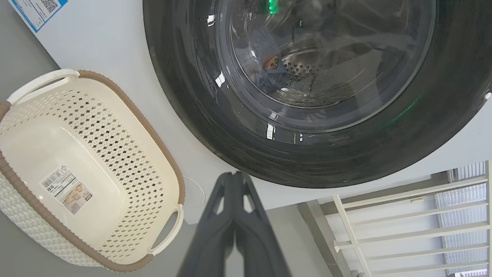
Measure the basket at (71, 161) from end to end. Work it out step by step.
Actual size ≈ 28.1 cm
Edge pixels: (12, 94), (154, 255)
Apparent size = √((154 − 12)² + (255 − 94)²) = 215 px
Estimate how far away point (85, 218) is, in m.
0.439
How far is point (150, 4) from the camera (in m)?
0.337
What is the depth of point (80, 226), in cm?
42.7
